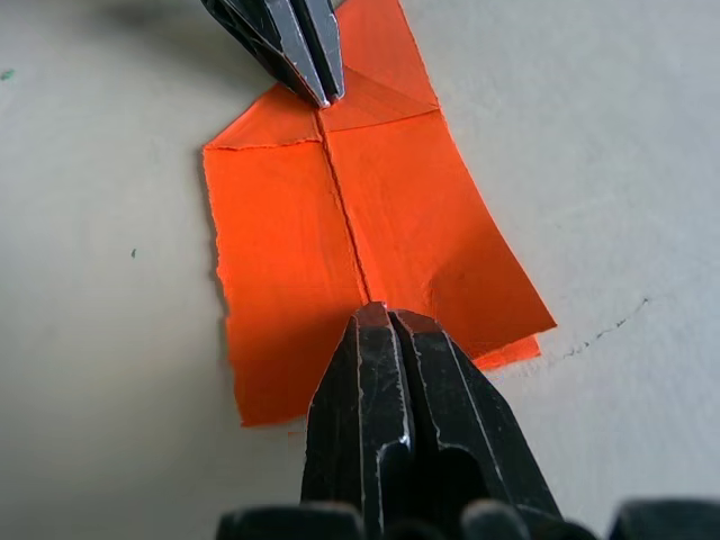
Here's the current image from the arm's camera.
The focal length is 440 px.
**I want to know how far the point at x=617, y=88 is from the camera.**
14.8 cm

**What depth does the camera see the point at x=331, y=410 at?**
6.4 cm

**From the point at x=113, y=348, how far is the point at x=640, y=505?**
10.9 cm

